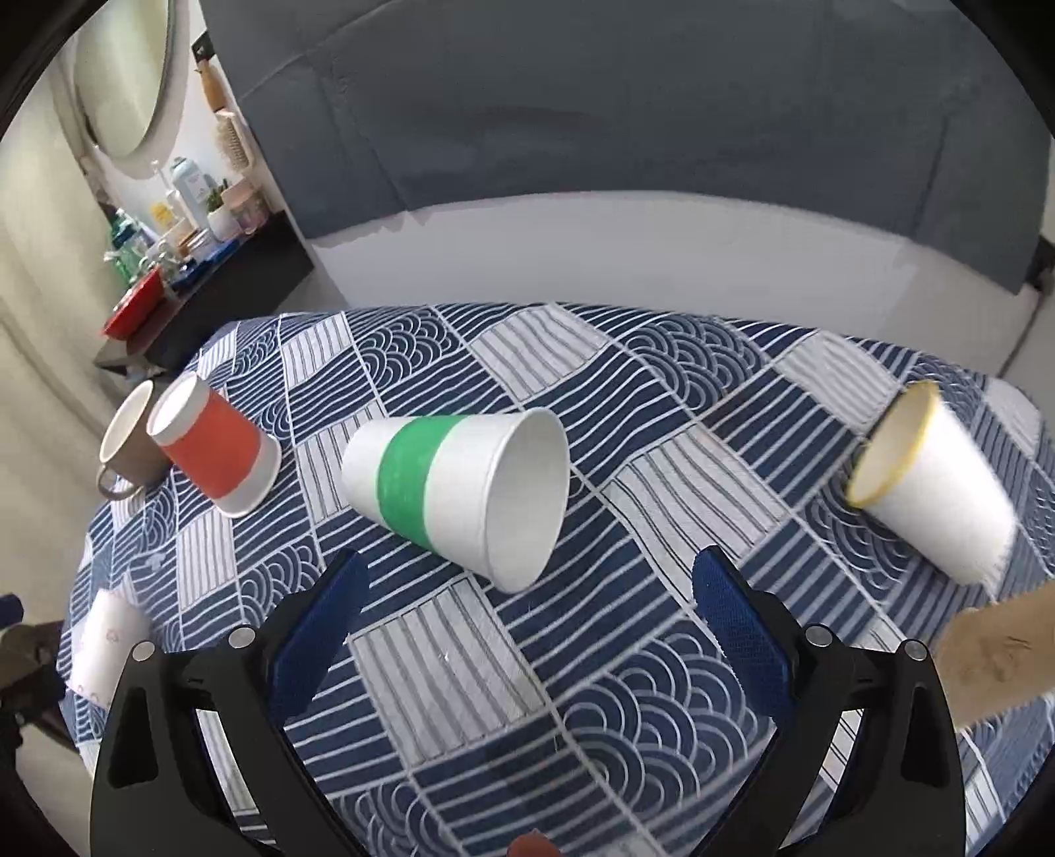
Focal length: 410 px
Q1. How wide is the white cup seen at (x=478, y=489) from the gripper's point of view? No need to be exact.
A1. 57 millimeters

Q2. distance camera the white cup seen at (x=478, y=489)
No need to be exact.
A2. 135 millimeters

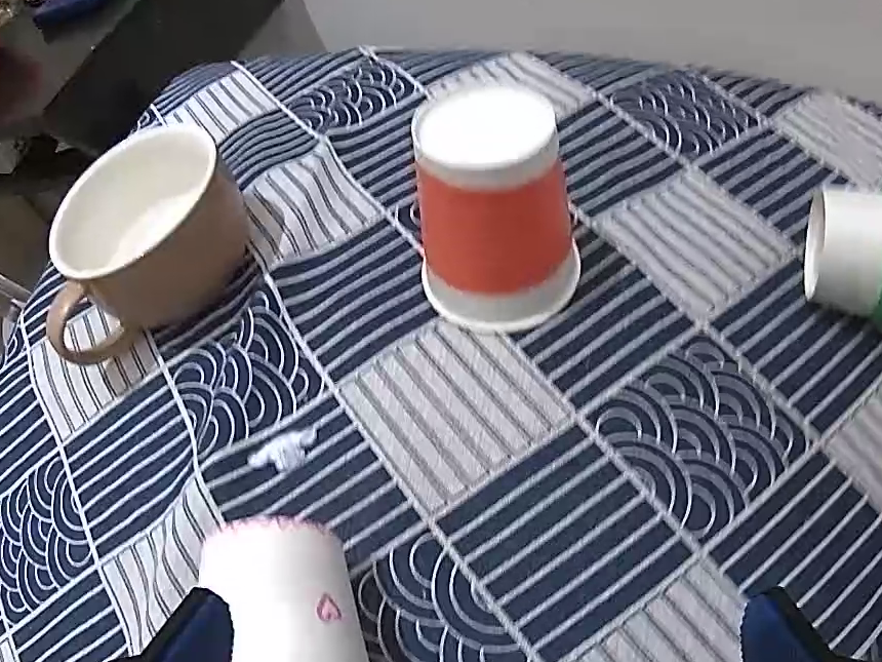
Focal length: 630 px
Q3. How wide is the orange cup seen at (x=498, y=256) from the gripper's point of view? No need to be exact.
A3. 58 millimeters

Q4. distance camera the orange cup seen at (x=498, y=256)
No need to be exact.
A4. 243 millimeters

